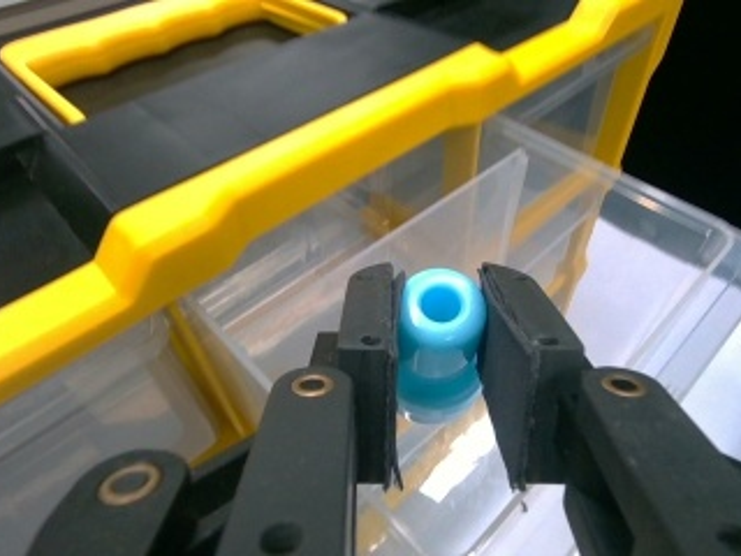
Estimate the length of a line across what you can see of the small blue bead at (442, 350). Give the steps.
Actual size: about 3.2 cm
Endpoints: (442, 267), (442, 422)
Size in the image = 422 - 267 = 155 px
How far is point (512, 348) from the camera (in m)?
0.082
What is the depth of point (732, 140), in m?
0.819
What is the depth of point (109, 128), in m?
0.141
